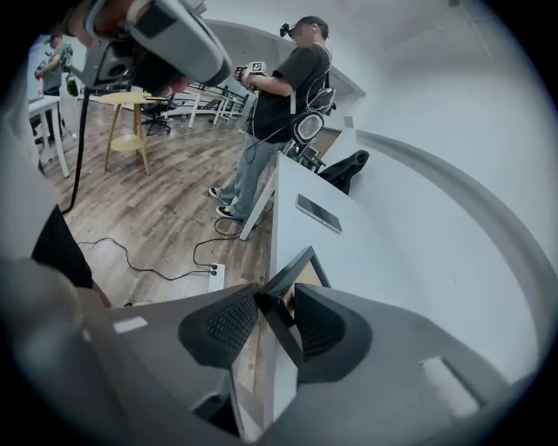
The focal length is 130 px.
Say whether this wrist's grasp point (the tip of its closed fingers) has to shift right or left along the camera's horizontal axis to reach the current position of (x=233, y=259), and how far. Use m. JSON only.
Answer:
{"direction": "left", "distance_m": 0.342}

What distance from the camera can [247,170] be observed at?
93.9 centimetres

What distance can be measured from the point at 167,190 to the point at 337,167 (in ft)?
6.275

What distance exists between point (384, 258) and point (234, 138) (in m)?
3.935

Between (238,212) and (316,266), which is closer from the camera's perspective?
(316,266)

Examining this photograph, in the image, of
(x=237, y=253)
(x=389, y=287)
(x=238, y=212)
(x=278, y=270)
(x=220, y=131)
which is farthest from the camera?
(x=220, y=131)

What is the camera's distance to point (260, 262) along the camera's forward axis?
1.081 m

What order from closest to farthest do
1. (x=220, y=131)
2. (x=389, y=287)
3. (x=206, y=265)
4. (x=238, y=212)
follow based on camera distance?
1. (x=389, y=287)
2. (x=206, y=265)
3. (x=238, y=212)
4. (x=220, y=131)

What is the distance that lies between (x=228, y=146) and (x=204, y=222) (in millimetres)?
2177

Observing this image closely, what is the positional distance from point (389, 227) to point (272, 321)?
1.394m

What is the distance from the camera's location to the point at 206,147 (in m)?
1.993

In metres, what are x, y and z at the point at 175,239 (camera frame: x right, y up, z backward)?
(-0.757, -0.138, -0.828)

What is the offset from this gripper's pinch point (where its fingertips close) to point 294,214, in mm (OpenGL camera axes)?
(48, 70, -215)

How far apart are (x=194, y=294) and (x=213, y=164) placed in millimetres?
1747

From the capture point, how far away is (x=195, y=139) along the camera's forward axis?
202.9 centimetres

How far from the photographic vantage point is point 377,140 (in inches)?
57.78

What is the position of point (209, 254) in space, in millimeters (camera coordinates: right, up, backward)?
(-510, -250, -905)

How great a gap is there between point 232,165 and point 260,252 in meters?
1.552

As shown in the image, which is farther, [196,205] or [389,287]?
[196,205]

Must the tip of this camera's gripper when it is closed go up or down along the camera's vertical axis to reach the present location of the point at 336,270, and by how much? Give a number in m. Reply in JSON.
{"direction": "down", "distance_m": 0.052}

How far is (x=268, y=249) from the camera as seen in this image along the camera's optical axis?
1221 millimetres

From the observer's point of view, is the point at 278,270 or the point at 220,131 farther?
the point at 220,131

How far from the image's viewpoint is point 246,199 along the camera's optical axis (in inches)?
43.08

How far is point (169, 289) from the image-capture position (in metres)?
0.610

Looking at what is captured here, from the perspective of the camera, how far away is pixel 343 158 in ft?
7.134

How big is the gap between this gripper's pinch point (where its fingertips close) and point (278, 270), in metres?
0.086

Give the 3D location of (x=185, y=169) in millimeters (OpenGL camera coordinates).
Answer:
(-1146, 647, -1370)
